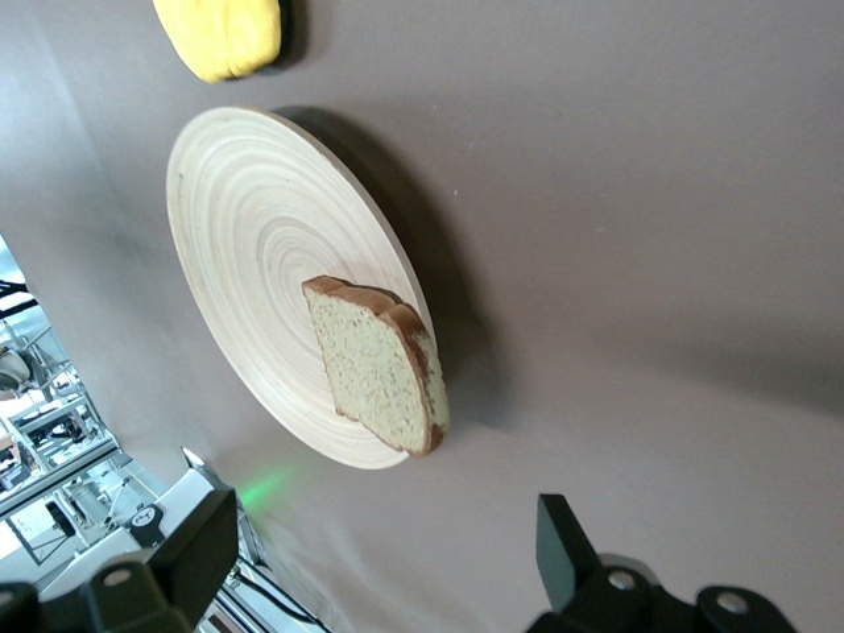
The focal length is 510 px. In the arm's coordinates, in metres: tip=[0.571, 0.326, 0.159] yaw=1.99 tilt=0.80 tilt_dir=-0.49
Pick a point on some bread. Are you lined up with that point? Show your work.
Bread: pixel (376, 343)
Where the gripper would land if lowered straight down: (591, 303)
Gap right in the picture ≈ -0.108 m
Gap up in the picture ≈ -0.044 m
Picture right, in the arm's axes = (cos(yaw), sin(yaw)) = (cos(1.99), sin(1.99)) = (-0.407, 0.913)
Picture up, in the arm's axes = (-sin(yaw), cos(yaw)) = (-0.913, -0.407)
Move = gap right * picture right + gap up * picture up = -0.108 * (-0.407, 0.913) + (-0.044) * (-0.913, -0.407) = (0.084, -0.081) m
New position = tip + move = (0.571, 0.326) + (0.084, -0.081) = (0.655, 0.245) m
Length of the move = sqrt(0.084^2 + (-0.081)^2) = 0.117 m
Lined up (within 0.02 m)? 0.117 >= 0.02, so no
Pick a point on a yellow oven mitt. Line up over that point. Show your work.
Yellow oven mitt: pixel (224, 38)
Where the gripper would land if lowered straight down: (591, 303)
Gap right in the picture ≈ -0.258 m
Gap up in the picture ≈ 0.114 m
Picture right, in the arm's axes = (cos(yaw), sin(yaw)) = (cos(1.99), sin(1.99)) = (-0.407, 0.913)
Picture up, in the arm's axes = (-sin(yaw), cos(yaw)) = (-0.913, -0.407)
Move = gap right * picture right + gap up * picture up = -0.258 * (-0.407, 0.913) + 0.114 * (-0.913, -0.407) = (0.001, -0.282) m
New position = tip + move = (0.571, 0.326) + (0.001, -0.282) = (0.572, 0.044) m
Length of the move = sqrt(0.001^2 + (-0.282)^2) = 0.282 m
Already lined up (within 0.02 m)? 0.282 >= 0.02, so no
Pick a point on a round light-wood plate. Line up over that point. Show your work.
Round light-wood plate: pixel (268, 211)
Where the gripper would land if lowered straight down: (591, 303)
Gap right in the picture ≈ -0.251 m
Gap up in the picture ≈ -0.003 m
Picture right, in the arm's axes = (cos(yaw), sin(yaw)) = (cos(1.99), sin(1.99)) = (-0.407, 0.913)
Picture up, in the arm's axes = (-sin(yaw), cos(yaw)) = (-0.913, -0.407)
Move = gap right * picture right + gap up * picture up = -0.251 * (-0.407, 0.913) + (-0.003) * (-0.913, -0.407) = (0.105, -0.228) m
New position = tip + move = (0.571, 0.326) + (0.105, -0.228) = (0.676, 0.098) m
Length of the move = sqrt(0.105^2 + (-0.228)^2) = 0.251 m
Already lined up (within 0.02 m)? 0.251 >= 0.02, so no
